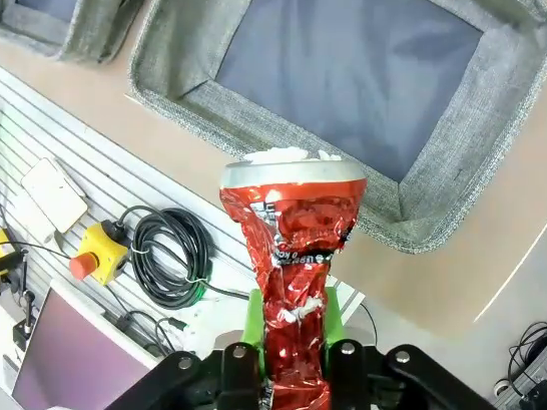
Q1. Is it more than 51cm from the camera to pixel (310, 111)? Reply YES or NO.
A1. NO

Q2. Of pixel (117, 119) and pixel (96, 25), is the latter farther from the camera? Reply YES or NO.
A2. NO

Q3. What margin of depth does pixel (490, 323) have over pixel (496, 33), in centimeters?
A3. 87.8cm

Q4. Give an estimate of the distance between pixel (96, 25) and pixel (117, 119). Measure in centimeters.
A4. 11.5cm

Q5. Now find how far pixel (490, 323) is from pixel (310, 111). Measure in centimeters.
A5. 123.0cm

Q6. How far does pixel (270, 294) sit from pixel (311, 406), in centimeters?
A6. 4.0cm

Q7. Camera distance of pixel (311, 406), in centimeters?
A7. 10.6cm

